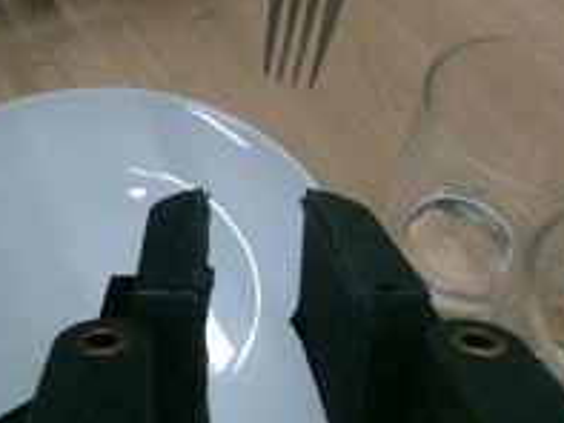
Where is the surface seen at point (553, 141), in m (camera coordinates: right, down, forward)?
(0.106, -0.028, 0.260)

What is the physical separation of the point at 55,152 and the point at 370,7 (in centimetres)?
21.0

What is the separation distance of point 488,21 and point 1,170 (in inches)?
11.24

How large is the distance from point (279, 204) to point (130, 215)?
0.064 m

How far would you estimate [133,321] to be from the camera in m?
0.074

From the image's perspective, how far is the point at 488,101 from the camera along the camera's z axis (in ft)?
0.826

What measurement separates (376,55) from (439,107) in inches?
4.73

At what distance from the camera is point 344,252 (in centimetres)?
8.7

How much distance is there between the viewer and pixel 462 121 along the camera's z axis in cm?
25.9

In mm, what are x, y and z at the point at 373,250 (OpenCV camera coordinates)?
(12, 5, 87)

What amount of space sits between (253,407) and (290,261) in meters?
0.060

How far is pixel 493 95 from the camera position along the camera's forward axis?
24.9 centimetres

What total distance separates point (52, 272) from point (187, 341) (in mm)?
188

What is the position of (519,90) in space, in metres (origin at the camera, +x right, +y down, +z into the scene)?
(0.089, -0.046, 0.247)

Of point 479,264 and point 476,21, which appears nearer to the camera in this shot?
point 479,264

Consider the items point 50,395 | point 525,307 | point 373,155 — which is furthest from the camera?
point 373,155

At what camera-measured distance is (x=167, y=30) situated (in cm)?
34.7

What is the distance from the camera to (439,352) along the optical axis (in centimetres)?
7.2

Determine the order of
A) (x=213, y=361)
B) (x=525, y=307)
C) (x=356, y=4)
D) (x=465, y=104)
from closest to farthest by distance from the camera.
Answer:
(x=525, y=307) → (x=213, y=361) → (x=465, y=104) → (x=356, y=4)

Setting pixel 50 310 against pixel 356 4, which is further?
pixel 356 4

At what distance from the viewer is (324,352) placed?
0.091 meters

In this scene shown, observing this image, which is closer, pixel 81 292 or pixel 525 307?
pixel 525 307

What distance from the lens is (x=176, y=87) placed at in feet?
1.050
